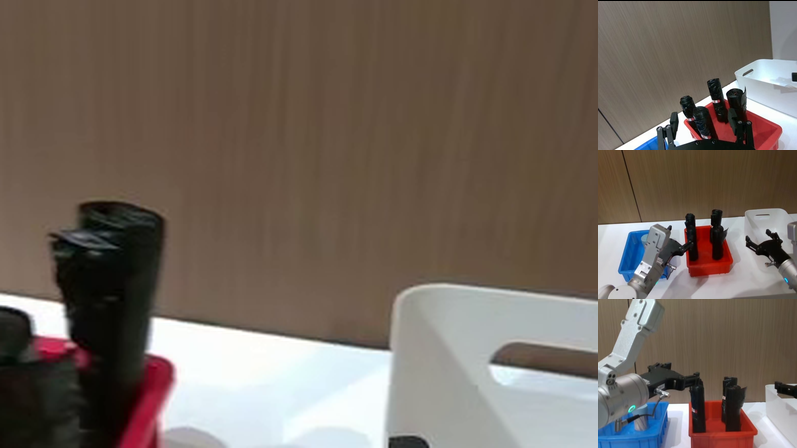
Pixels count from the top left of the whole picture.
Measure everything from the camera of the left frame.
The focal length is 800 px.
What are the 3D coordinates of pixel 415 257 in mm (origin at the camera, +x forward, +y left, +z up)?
(578, -81, -24)

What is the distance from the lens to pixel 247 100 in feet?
1.804

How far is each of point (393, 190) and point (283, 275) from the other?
0.105 m

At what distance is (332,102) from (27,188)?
0.244 metres

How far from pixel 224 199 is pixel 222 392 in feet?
0.452

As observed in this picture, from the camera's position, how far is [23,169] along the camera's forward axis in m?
0.594

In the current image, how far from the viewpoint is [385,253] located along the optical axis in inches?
22.84

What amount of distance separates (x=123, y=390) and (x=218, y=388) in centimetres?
15.1

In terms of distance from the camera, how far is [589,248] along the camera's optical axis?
0.559 m

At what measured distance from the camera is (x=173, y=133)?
566mm

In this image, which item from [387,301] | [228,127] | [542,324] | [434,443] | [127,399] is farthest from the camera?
[387,301]

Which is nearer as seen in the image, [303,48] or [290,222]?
[303,48]

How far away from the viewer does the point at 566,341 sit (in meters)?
0.453

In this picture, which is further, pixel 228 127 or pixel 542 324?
pixel 228 127

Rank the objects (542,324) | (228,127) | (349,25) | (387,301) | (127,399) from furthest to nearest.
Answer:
(387,301), (228,127), (349,25), (542,324), (127,399)

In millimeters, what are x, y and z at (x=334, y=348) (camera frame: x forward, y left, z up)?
(603, -25, -93)

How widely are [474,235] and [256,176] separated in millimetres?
155

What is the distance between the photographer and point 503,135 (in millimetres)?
536

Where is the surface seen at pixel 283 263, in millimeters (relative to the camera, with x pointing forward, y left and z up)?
(596, 12, -29)

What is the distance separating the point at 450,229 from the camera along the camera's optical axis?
0.567 meters

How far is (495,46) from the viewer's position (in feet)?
1.687

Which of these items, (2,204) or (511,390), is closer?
(511,390)

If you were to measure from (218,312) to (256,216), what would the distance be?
88mm
